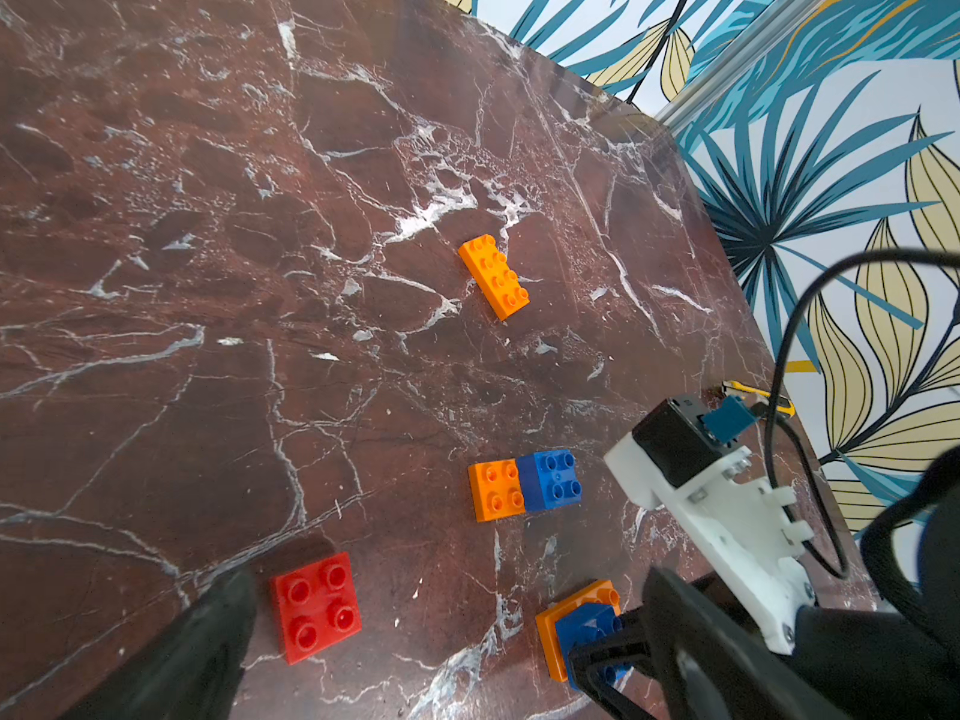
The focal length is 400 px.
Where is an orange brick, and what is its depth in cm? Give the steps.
Pixel: (486, 261)
Opposite edges: (473, 240), (516, 311)
Span in pixels = √((516 - 473)² + (311 - 240)²) = 83 px
True span ≈ 6.2 cm
Depth = focal length · true span / span in pixels = 400 · 6.2 / 83 = 29.9 cm
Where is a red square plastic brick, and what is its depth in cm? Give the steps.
Pixel: (314, 593)
Opposite edges: (280, 615), (356, 600)
Span in pixels = √((356 - 280)² + (615 - 600)²) = 77 px
True span ≈ 3.2 cm
Depth = focal length · true span / span in pixels = 400 · 3.2 / 77 = 16.6 cm
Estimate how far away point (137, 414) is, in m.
0.180
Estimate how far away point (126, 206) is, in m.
0.208
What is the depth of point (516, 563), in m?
0.253
